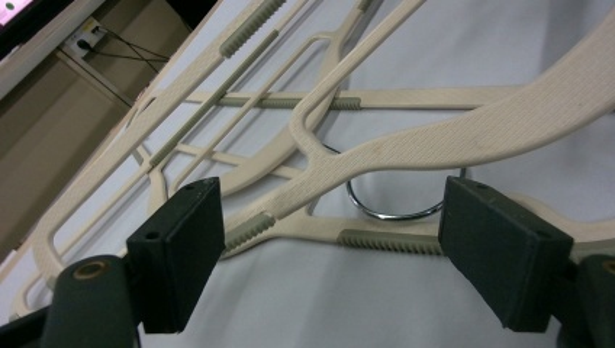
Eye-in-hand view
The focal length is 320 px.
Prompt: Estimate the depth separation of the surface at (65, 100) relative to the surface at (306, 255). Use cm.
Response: 116.3 cm

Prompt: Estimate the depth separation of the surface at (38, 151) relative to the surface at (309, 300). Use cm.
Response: 113.0 cm

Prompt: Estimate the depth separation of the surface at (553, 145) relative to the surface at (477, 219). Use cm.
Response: 3.5 cm

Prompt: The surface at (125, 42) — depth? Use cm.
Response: 138.6 cm

